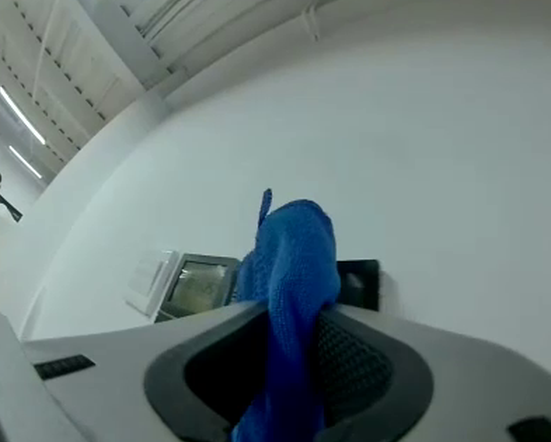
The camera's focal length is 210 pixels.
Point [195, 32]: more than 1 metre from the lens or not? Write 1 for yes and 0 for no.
1
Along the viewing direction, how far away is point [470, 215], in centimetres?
around 10.8 centimetres
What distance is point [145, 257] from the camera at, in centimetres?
around 30.6 centimetres
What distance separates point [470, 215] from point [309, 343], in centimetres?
around 12.9 centimetres
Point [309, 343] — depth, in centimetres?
around 9.8 centimetres
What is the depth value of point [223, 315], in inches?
around 3.6 inches
